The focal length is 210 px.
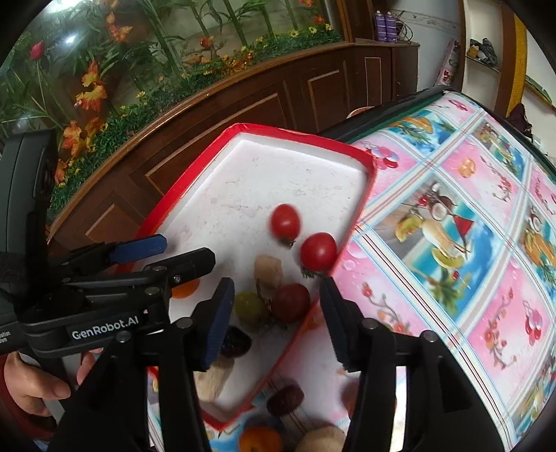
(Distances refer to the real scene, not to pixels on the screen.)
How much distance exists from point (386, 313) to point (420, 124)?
0.279m

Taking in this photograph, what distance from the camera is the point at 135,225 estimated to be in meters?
0.816

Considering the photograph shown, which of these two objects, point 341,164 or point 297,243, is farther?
point 341,164

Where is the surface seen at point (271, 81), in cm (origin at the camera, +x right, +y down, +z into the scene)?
(-1.7, -62.6, 75.2)

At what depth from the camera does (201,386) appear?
0.122 metres

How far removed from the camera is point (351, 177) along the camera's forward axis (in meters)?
0.220

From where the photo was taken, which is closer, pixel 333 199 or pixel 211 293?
pixel 211 293

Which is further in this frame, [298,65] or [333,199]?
[298,65]

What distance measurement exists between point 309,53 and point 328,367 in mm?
1081

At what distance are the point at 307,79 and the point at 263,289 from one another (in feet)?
3.338

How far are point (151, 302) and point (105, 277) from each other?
4.0 cm

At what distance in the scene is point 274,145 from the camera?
0.870ft

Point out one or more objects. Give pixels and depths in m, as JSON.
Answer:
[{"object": "patterned bench", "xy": [451, 243], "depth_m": 0.157}, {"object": "red grape", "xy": [291, 302], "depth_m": 0.146}]

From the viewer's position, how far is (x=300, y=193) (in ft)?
0.727

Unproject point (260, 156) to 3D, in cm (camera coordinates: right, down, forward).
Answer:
(-1.9, -9.3, 26.4)

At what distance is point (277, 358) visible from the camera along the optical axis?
0.482ft

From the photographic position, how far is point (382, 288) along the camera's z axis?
16.0cm

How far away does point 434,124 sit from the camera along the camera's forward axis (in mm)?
236
